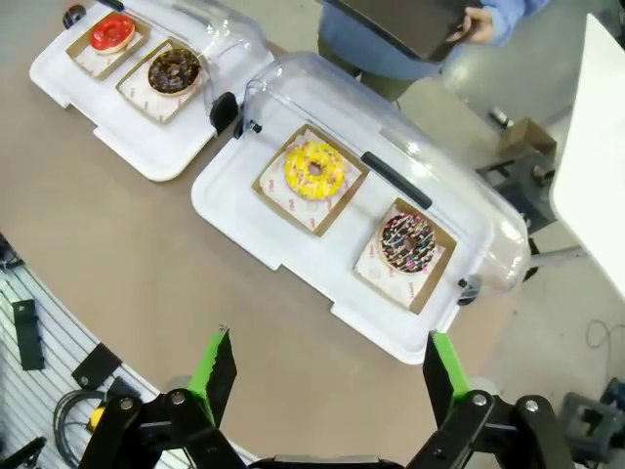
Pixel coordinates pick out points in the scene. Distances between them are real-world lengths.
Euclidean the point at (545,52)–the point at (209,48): 274 cm.
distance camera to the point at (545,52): 199 cm.
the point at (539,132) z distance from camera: 160 cm.
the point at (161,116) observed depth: 53 cm.
